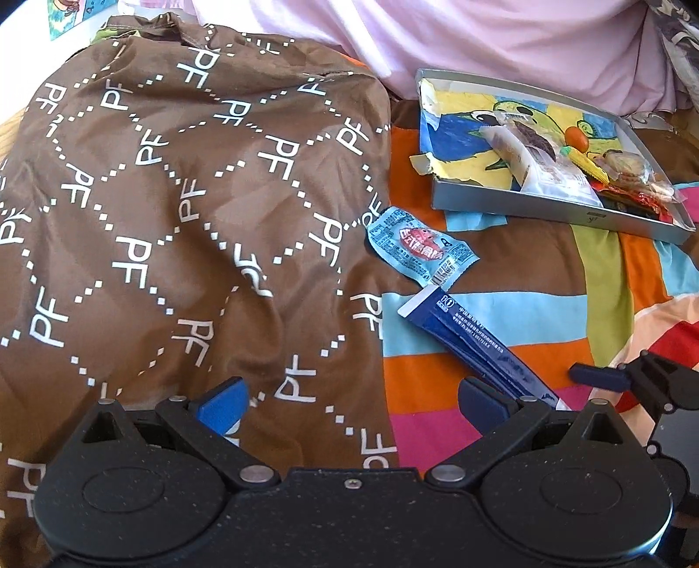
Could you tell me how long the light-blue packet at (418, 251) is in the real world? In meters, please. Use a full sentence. The length of the light-blue packet at (418, 251) is about 0.088 meters.
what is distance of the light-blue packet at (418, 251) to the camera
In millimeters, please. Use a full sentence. In this image, the depth of the light-blue packet at (418, 251) is roughly 266 millimeters.
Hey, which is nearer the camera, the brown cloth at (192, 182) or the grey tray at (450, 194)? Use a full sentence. Checking the brown cloth at (192, 182) against the grey tray at (450, 194), the one with less depth is the brown cloth.
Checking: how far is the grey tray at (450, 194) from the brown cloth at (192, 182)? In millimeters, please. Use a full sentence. A straight line from the grey tray at (450, 194) to the brown cloth at (192, 182) would be 205 millimeters long.
